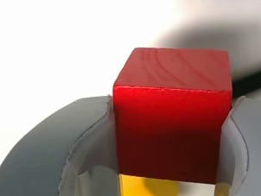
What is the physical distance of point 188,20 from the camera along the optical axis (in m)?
0.20

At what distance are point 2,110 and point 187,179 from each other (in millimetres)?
173

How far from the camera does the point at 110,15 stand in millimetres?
208

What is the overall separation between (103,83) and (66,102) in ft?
0.10

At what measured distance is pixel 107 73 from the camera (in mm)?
224

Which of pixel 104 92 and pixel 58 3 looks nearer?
pixel 58 3

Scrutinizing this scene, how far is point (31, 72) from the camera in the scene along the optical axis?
22.9 cm

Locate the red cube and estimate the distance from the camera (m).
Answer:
(173, 112), 0.108 m

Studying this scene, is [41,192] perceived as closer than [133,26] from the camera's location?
Yes

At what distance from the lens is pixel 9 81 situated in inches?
9.23

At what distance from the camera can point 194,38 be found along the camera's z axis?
20.8 cm

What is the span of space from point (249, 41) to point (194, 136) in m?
0.12

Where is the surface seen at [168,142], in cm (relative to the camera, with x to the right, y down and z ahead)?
(1.3, 1.5, 11.3)

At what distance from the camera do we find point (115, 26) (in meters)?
0.21

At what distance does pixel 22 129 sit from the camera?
0.25 meters

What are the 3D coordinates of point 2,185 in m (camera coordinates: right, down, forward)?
(-0.032, 0.021, 0.080)

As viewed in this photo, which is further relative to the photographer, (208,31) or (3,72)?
(3,72)

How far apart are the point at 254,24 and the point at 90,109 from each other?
0.435 feet
